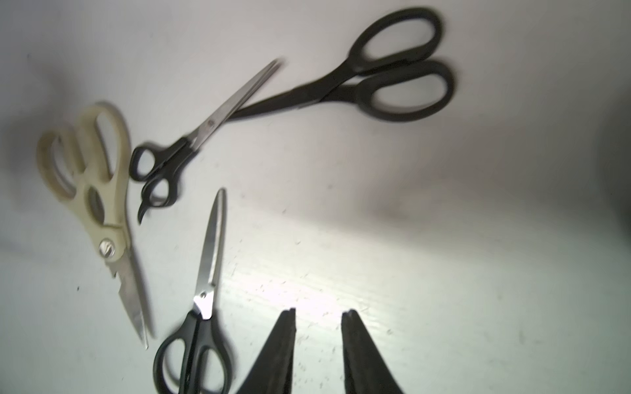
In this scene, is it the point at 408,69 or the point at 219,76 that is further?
the point at 219,76

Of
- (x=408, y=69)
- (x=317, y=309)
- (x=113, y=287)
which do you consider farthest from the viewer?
(x=113, y=287)

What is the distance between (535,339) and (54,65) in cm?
42.7

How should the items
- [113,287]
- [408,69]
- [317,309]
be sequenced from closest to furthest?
[408,69] < [317,309] < [113,287]

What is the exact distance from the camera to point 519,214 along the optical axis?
5.95 inches

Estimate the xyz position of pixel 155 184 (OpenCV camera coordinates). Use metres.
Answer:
(-0.130, -0.009, 0.181)

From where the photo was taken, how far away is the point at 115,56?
0.18m

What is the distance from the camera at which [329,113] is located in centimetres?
16.4

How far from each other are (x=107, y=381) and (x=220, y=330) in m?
0.12

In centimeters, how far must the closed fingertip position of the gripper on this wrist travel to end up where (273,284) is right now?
8.6

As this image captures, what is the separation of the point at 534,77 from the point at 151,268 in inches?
12.37

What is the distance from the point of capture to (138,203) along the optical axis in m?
0.18

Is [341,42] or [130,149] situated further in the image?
[130,149]

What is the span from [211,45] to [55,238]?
21.0cm

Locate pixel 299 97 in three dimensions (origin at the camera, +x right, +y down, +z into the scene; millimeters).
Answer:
(-11, -68, 164)

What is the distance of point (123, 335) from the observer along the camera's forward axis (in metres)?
0.19

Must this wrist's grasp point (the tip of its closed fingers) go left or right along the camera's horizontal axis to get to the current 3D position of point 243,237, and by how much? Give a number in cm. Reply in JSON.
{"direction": "left", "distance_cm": 5.7}

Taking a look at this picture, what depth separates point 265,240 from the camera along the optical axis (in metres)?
0.17

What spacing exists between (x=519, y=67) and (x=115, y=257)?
0.33 metres

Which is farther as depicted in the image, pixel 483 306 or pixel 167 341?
pixel 167 341

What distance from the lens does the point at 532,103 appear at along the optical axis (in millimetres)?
147

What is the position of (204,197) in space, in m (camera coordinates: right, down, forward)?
(-0.088, 0.001, 0.178)

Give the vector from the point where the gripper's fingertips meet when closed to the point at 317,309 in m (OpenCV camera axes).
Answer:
(0.002, 0.031, 0.075)

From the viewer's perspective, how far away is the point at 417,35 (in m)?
0.15

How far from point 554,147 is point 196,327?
0.28 metres

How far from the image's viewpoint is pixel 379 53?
0.16 meters

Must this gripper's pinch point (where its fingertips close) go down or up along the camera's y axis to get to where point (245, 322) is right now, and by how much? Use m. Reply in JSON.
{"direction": "down", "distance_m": 0.044}
